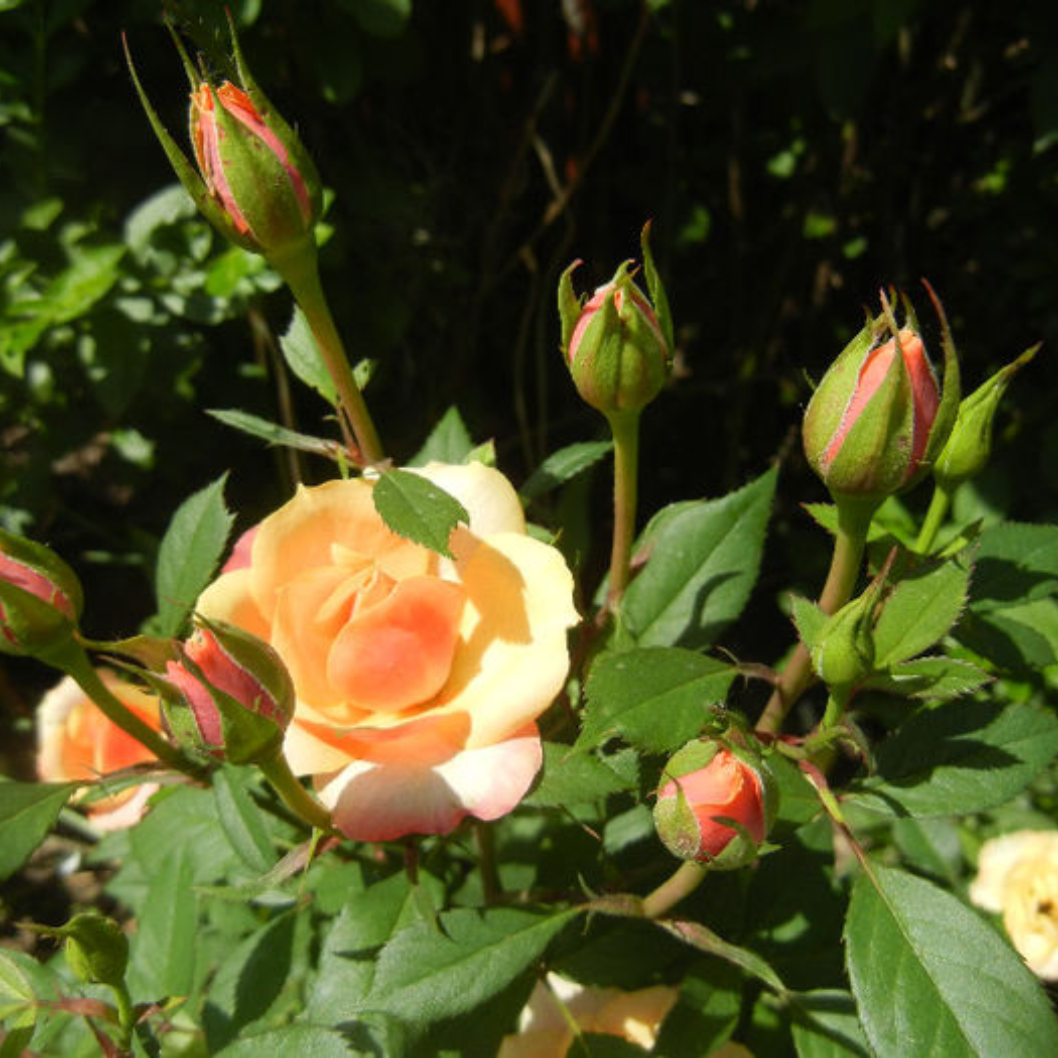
closer to camera (the surface at x=714, y=531 vs the rose stem located at x=827, y=603) = The rose stem located at x=827, y=603
range to the rose petal located at x=432, y=790 = 204 mm
camera depth of the open rose flower located at x=408, y=651 = 213 mm
